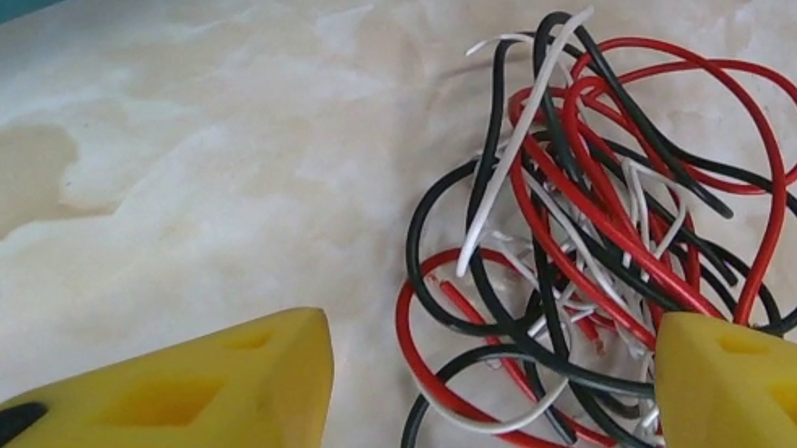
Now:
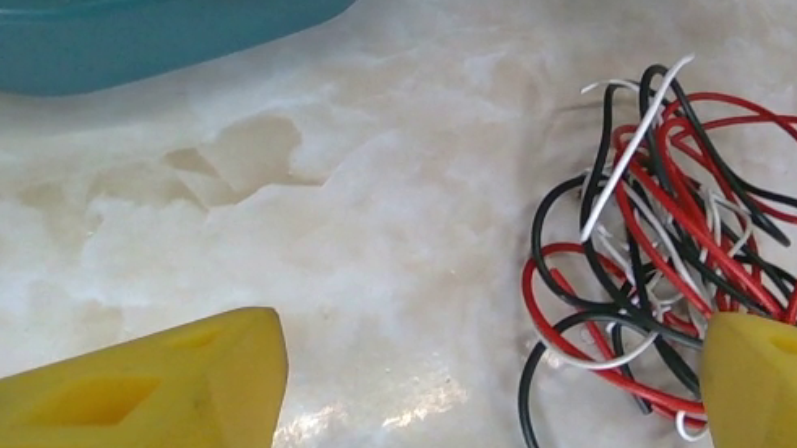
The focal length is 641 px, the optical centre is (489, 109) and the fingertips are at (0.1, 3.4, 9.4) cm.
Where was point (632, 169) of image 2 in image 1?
[530, 149]
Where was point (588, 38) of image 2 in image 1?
out of view
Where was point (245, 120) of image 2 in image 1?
out of view
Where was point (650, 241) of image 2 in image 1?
[556, 240]
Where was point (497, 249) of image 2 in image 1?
[371, 266]
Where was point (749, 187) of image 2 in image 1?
[680, 153]
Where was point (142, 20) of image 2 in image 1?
out of view
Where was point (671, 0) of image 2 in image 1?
out of view
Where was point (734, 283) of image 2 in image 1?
[666, 290]
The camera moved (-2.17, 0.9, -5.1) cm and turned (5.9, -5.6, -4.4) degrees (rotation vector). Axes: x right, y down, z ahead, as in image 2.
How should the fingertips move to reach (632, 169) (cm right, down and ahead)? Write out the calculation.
Same point in image 1: (530, 149)
Lens distortion: small
With the camera's turn undone = (530, 149) rotated by (-5.9, 5.6, 4.4) degrees = (589, 222)
Disparity in y = 222 - 169 = 53 px
Pixels from centre = 222 - 109 = 113 px
Depth = (focal length * move down - pixels from centre * move ahead) / disparity = (641 * 0.9 - 113 * (-5.1)) / 53 = (576.9 - (-576.3)) / 53 = 1153.2 / 53 = 21.8 cm
Right of the camera = (x - centre x) * depth / focal length = (632 - 489) * 21.8 / 641 = 4.9 cm
Down from the camera = (y - centre y) * depth / focal length = (169 - 109) * 21.8 / 641 = 2.0 cm
From the fingertips = (right, down, depth) - fingertips = (4.9, 2.0, 21.8) - (0.1, 3.4, 9.4) = (4.8, -1.4, 12.4) cm
Between the fingers? no
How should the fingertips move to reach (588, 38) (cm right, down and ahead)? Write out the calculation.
Same point in image 1: out of view, so can't triangulate
Estimated depth ~ 28.5 cm
Right of the camera = (x - centre x) * depth / focal length = (588 - 489) * 28.5 / 641 = 4.4 cm
Down from the camera = (y - centre y) * depth / focal length = (38 - 109) * 28.5 / 641 = -3.2 cm
From the fingertips = (right, down, depth) - fingertips = (4.4, -3.2, 28.5) - (0.1, 3.4, 9.4) = (4.3, -6.6, 19.1) cm
Between the fingers? no
